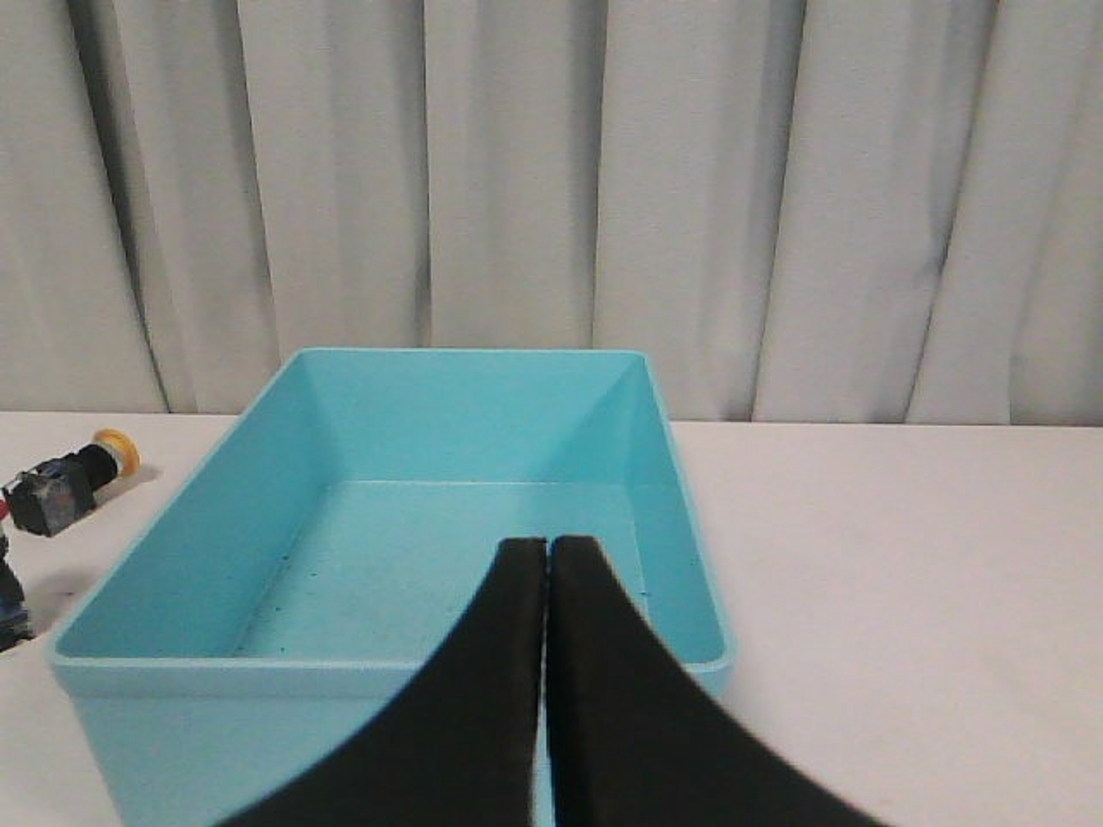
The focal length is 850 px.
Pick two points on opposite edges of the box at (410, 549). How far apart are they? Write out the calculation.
Physical span: about 26.6 cm
Endpoints: (53, 639), (683, 481)
Span in the image = sqrt((683 - 53)^2 + (639 - 481)^2) = 650 px
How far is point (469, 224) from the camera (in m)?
0.621
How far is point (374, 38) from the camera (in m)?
0.574
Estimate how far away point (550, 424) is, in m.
0.582
